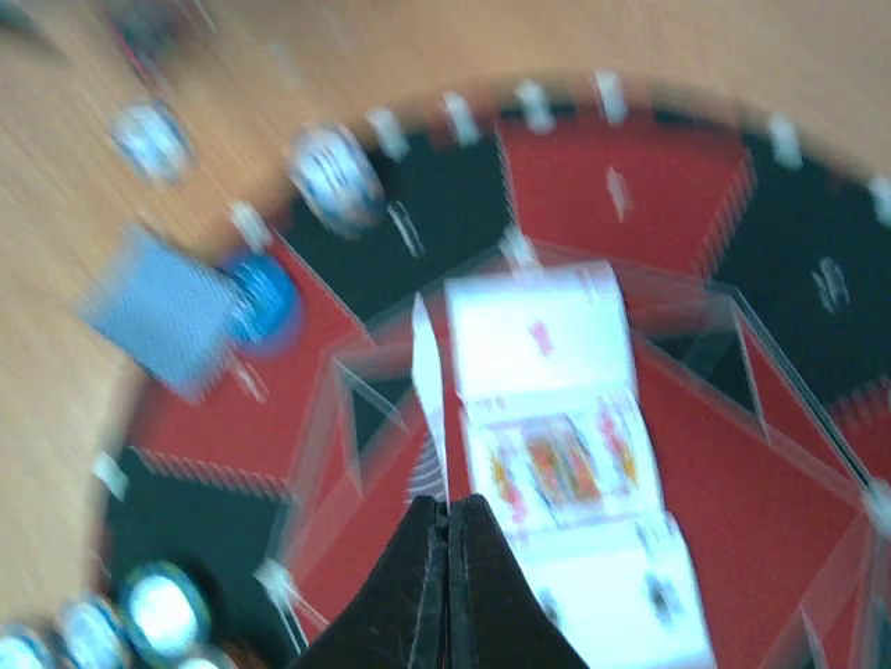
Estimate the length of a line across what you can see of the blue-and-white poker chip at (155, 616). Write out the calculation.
True span ≈ 3.9 cm
Edges: (127, 633), (200, 592)
Apparent span = √((200 − 127)² + (633 − 592)²) = 84 px
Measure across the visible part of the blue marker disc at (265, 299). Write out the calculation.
True span ≈ 5.3 cm
Edges: (260, 256), (272, 352)
Apparent span = √((272 − 260)² + (352 − 256)²) = 97 px
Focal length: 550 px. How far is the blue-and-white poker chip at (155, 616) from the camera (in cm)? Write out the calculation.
Depth = focal length × true span / apparent span = 550 × 3.9 / 84 = 25.5 cm
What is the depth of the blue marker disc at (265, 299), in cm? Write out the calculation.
Depth = focal length × true span / apparent span = 550 × 5.3 / 97 = 30.1 cm
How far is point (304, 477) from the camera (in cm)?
27.4
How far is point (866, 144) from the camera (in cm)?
28.2
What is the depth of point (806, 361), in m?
0.263
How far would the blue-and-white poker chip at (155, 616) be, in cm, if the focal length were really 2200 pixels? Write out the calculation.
Depth = focal length × true span / apparent span = 2200 × 3.9 / 84 = 102.1 cm
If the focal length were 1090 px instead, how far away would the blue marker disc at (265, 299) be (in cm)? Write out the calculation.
Depth = focal length × true span / apparent span = 1090 × 5.3 / 97 = 59.6 cm
